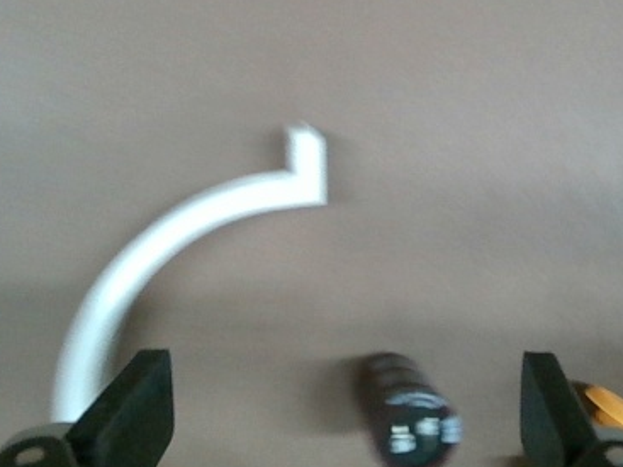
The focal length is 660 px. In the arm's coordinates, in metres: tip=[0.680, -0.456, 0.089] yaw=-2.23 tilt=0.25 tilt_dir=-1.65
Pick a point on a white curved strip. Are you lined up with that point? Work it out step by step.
White curved strip: pixel (163, 260)
Going straight down, the gripper lands at: (312, 322)
Gap right in the image ≈ -0.051 m
Gap up in the image ≈ 0.027 m
Image right, in the arm's axes = (cos(yaw), sin(yaw)) = (cos(-2.23), sin(-2.23)) = (-0.612, -0.790)
Image up, in the arm's axes = (-sin(yaw), cos(yaw)) = (0.790, -0.612)
Move = gap right * image right + gap up * image up = -0.051 * (-0.612, -0.790) + 0.027 * (0.790, -0.612) = (0.053, 0.024) m
New position = tip + move = (0.680, -0.456) + (0.053, 0.024) = (0.733, -0.432) m
Length of the move = sqrt(0.053^2 + 0.024^2) = 0.058 m
Lined up (within 0.02 m)? 0.058 >= 0.02, so no
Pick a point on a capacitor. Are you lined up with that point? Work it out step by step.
Capacitor: pixel (406, 413)
Going straight down, the gripper lands at: (312, 322)
Gap right in the image ≈ 0.026 m
Gap up in the image ≈ -0.020 m
Image right, in the arm's axes = (cos(yaw), sin(yaw)) = (cos(-2.23), sin(-2.23)) = (-0.612, -0.790)
Image up, in the arm's axes = (-sin(yaw), cos(yaw)) = (0.790, -0.612)
Move = gap right * image right + gap up * image up = 0.026 * (-0.612, -0.790) + (-0.020) * (0.790, -0.612) = (-0.032, -0.008) m
New position = tip + move = (0.680, -0.456) + (-0.032, -0.008) = (0.648, -0.464) m
Length of the move = sqrt((-0.032)^2 + (-0.008)^2) = 0.033 m
Lined up (within 0.02 m)? 0.033 >= 0.02, so no
